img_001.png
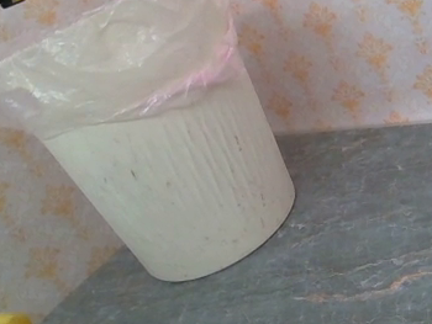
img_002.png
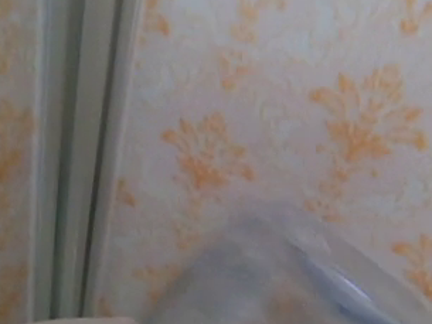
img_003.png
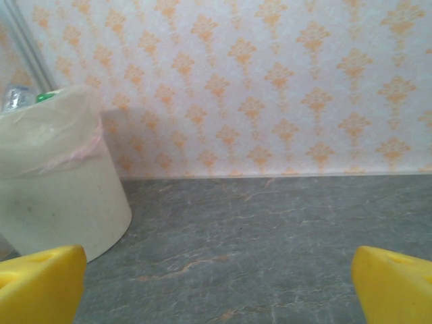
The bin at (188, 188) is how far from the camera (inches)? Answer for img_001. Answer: 19.8 in
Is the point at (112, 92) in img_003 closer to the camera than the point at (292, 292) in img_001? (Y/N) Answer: N
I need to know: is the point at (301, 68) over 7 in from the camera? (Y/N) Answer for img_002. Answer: Y
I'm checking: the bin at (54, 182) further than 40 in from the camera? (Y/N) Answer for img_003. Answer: N
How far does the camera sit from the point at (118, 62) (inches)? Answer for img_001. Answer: 17.3 in
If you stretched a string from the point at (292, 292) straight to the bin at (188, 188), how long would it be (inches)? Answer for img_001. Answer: 5.9 in
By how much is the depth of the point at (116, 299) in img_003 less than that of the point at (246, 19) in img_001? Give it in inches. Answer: 14.2 in
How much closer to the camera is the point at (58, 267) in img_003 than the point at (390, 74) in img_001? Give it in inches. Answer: 22.6 in
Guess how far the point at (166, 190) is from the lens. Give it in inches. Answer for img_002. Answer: 13.6 in
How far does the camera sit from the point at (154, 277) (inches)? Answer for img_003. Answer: 17.1 in
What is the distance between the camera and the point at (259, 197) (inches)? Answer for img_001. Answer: 21.4 in
